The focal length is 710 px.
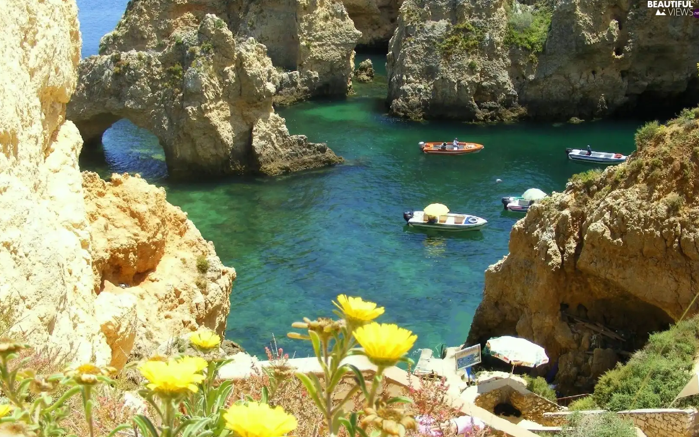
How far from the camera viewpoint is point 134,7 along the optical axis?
55.2 m

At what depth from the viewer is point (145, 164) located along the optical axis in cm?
3964

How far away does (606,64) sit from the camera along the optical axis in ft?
154

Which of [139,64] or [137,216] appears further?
[139,64]

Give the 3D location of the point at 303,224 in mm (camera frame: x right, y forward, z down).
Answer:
(-2101, 32301, 293)

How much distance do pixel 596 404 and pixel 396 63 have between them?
37556 millimetres

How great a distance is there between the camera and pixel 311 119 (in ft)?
159

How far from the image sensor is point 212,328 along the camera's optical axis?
1599 cm

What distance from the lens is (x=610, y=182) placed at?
17.6 metres

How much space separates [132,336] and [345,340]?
26.5 feet

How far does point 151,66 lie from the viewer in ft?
120

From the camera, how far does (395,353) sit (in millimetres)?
2985

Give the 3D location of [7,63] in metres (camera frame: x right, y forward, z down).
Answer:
(-3.95, 8.23, -1.79)

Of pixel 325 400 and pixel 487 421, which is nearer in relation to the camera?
pixel 325 400

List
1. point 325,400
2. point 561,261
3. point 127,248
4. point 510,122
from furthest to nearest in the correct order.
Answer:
point 510,122
point 561,261
point 127,248
point 325,400

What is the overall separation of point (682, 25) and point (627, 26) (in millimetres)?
3434

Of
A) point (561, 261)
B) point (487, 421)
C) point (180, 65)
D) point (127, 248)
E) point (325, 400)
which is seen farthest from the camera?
point (180, 65)

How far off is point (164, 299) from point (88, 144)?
30.1 m

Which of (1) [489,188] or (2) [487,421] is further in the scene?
(1) [489,188]

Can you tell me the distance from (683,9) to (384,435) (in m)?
49.1

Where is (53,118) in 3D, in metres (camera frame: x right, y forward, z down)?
(-4.35, 10.44, -1.47)

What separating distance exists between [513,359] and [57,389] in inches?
559

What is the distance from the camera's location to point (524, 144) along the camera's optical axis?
43.0 meters
